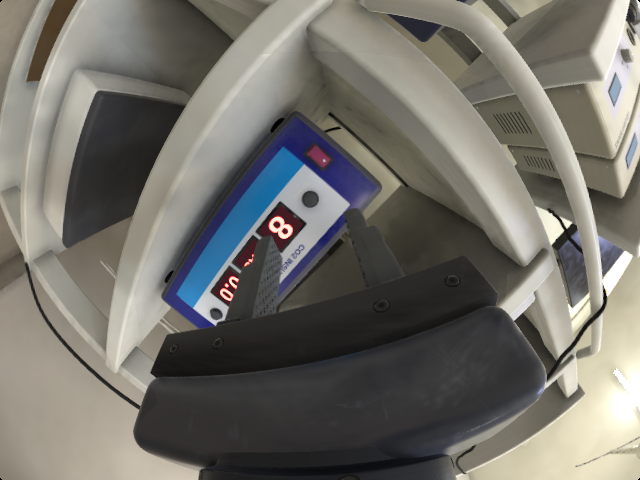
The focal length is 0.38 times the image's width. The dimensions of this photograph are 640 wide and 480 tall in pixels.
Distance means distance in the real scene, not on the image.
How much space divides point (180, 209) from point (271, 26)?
15.6 cm

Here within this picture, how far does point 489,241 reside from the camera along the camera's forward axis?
216 mm

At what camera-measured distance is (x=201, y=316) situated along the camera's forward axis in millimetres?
269

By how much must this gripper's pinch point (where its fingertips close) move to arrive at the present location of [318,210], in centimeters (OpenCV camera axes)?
(0.4, -2.7, 8.7)

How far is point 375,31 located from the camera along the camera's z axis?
0.107 metres

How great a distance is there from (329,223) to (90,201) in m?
0.352

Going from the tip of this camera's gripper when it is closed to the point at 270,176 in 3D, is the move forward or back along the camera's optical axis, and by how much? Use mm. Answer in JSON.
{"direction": "forward", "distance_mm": 76}

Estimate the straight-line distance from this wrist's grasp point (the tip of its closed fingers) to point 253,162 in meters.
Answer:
0.122

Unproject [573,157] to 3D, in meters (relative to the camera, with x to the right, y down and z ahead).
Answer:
(0.150, -0.049, 0.078)

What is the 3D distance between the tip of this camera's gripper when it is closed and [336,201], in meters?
0.095

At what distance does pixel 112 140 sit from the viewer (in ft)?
0.694

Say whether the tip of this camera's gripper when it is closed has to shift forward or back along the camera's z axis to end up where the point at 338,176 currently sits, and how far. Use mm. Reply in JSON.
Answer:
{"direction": "forward", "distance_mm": 79}

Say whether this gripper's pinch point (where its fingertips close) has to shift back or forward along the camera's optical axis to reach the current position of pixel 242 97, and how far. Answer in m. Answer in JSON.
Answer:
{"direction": "back", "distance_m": 0.025}

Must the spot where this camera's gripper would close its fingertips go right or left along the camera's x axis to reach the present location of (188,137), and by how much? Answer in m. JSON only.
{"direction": "left", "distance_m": 0.079}

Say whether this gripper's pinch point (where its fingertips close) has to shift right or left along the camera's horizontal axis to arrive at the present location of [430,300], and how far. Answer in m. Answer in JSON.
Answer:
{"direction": "right", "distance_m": 0.034}

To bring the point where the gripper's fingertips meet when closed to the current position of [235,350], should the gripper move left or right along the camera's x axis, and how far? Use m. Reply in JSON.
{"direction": "left", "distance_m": 0.019}

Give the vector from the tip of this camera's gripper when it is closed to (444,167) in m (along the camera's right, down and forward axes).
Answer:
(0.104, -0.054, 0.010)

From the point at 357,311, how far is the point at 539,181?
64.5 cm

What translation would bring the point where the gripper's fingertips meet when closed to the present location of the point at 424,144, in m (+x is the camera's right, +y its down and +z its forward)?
(0.085, -0.070, 0.005)

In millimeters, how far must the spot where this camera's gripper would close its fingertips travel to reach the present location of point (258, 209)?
106
